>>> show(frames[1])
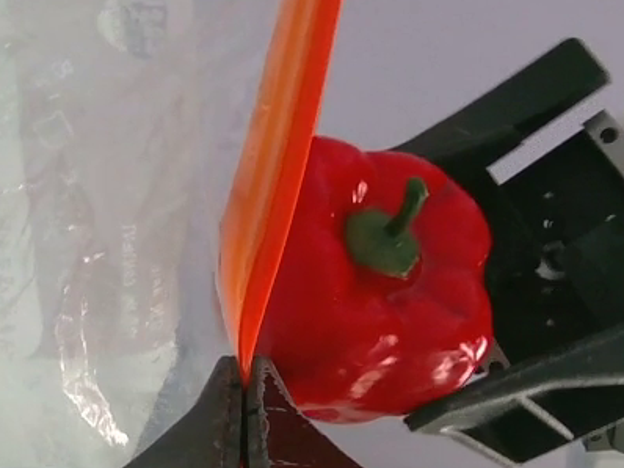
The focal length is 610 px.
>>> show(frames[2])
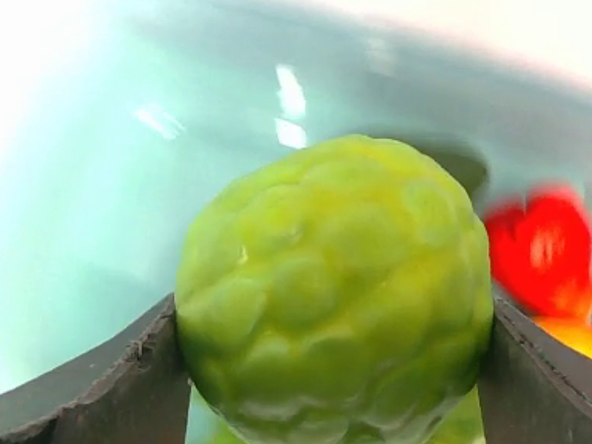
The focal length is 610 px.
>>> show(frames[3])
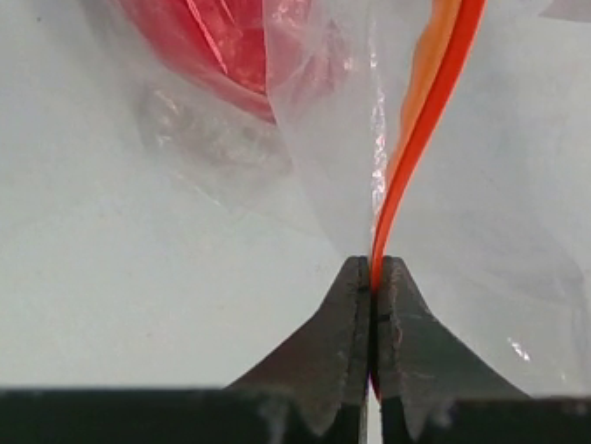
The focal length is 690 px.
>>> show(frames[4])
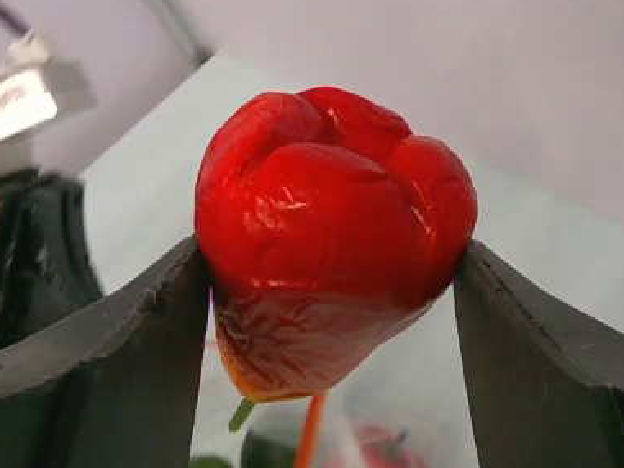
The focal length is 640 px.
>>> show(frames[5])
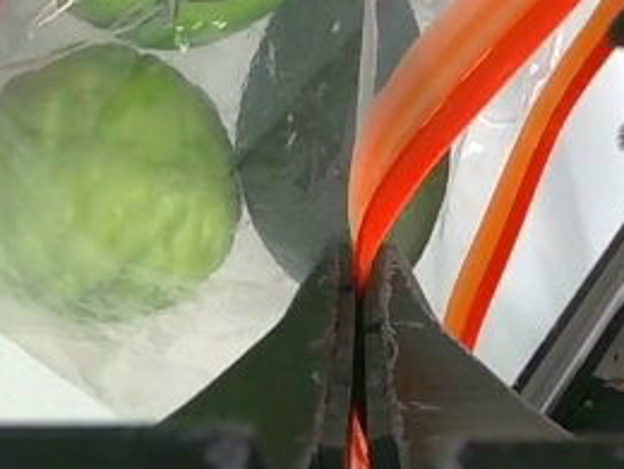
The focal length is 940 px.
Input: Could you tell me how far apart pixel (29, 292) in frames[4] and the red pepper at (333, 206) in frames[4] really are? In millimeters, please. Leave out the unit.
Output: 234
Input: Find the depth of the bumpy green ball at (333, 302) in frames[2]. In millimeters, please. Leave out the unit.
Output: 105
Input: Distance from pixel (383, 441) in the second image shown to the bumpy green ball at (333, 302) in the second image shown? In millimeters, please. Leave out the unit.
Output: 35
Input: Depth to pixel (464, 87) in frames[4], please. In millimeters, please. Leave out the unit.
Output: 529
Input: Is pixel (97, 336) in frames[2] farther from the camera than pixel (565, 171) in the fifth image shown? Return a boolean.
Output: false
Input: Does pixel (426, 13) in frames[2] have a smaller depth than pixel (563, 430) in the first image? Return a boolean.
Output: false
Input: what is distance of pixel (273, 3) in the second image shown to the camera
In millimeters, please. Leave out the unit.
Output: 310
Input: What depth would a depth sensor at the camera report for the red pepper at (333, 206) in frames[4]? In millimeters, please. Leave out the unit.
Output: 114
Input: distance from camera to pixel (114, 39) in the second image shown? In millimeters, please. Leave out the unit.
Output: 353
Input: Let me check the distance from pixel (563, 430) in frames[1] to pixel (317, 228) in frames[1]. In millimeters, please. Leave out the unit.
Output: 119
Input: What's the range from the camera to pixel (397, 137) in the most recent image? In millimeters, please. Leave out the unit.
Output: 137
